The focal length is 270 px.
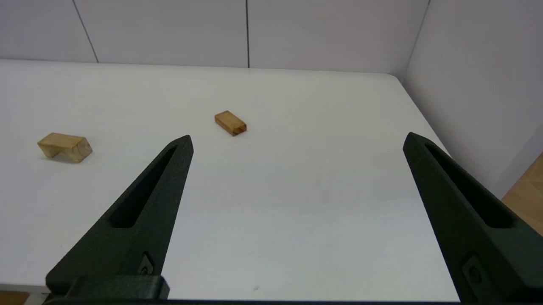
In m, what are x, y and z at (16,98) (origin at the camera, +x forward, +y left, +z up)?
(0.526, 0.494, 0.108)

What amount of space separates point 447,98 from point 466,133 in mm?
83

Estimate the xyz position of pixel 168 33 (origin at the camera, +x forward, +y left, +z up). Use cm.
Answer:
(61.7, 23.4, 27.4)

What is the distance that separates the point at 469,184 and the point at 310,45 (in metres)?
0.59

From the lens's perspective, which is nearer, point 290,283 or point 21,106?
point 290,283

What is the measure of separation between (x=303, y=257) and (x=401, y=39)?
54.7 cm

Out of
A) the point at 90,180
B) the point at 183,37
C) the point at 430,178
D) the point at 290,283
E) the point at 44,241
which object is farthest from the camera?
the point at 183,37

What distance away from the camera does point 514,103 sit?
1.124 feet

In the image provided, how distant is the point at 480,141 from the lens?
15.50 inches

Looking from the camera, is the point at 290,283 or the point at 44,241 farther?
the point at 44,241

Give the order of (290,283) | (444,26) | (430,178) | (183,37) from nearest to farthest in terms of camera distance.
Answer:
(430,178)
(290,283)
(444,26)
(183,37)

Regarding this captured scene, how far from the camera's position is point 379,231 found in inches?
11.75

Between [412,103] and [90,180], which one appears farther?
[412,103]

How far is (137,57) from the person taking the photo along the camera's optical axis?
0.66 m

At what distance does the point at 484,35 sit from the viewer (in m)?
0.40

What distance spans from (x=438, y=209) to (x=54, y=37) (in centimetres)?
84.0

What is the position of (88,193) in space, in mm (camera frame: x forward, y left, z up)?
(335, 226, -48)

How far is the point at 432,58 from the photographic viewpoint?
0.54m

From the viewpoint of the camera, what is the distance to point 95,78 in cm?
60.6

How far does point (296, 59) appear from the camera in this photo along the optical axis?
643 millimetres

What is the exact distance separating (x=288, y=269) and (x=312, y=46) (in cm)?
51.1

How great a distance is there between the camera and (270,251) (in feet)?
0.91

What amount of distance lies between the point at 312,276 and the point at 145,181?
0.21 metres
